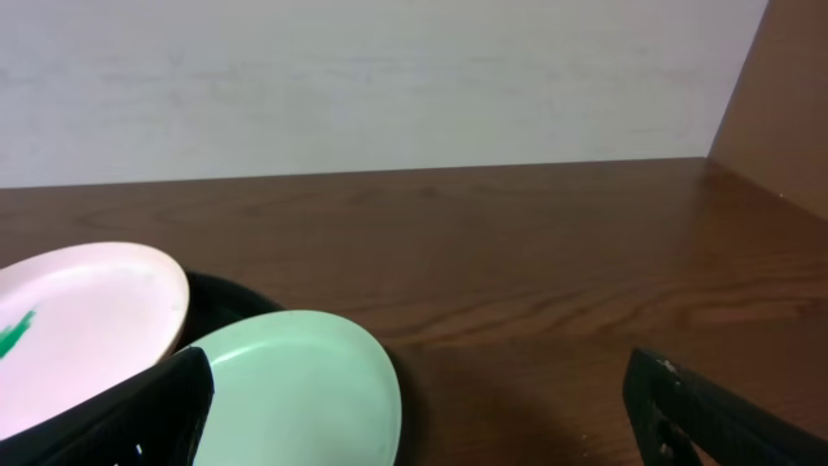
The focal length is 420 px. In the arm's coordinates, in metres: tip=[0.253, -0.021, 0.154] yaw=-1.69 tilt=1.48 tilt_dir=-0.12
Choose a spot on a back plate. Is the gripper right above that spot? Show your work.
Back plate: at (78, 311)
Going straight down, the gripper lands: below the image
Offset right in the image ≈ -0.265 m
Offset up in the image ≈ 0.186 m
Image right, in the arm's axes = (cos(yaw), sin(yaw)) = (cos(-1.69), sin(-1.69)) = (-0.119, -0.993)
Image up, in the arm's axes = (-sin(yaw), cos(yaw)) = (0.993, -0.119)
Move = offset right · image right + offset up · image up = -0.265 · (-0.119, -0.993) + 0.186 · (0.993, -0.119) = (0.216, 0.241) m
New position = tip + move = (0.253, -0.021) + (0.216, 0.241) = (0.469, 0.220) m
Distance to move = √(0.216² + 0.241²) = 0.324 m
Lined up (within 0.02 m)? 0.324 ≥ 0.02, so no
